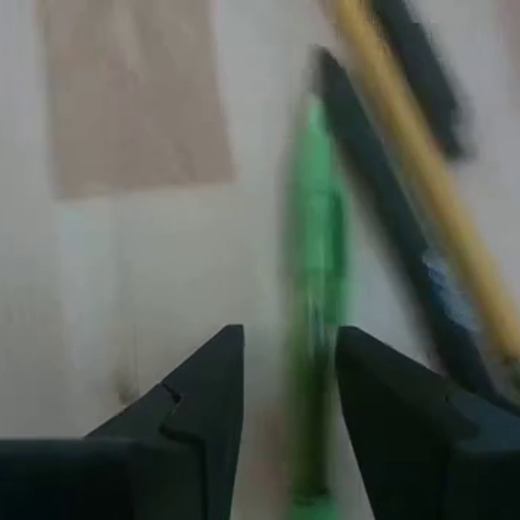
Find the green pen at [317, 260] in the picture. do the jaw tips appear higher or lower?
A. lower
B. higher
A. lower
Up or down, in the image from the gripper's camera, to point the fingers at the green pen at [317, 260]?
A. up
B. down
A. up
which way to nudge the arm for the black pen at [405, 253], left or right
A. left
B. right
B. right
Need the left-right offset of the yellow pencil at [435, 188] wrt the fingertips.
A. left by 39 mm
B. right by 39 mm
B. right by 39 mm
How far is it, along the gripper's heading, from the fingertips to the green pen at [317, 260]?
9 mm
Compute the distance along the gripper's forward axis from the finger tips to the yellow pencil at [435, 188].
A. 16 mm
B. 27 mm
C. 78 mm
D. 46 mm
B. 27 mm
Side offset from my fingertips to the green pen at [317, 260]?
right by 6 mm
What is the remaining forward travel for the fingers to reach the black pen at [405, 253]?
16 mm
